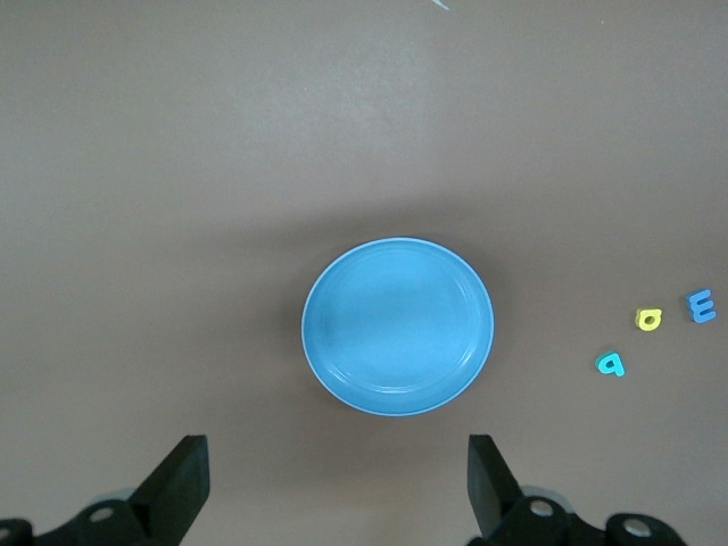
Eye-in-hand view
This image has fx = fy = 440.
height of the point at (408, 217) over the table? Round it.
0 centimeters
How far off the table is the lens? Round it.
45 centimeters
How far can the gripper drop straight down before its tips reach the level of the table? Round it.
30 centimeters
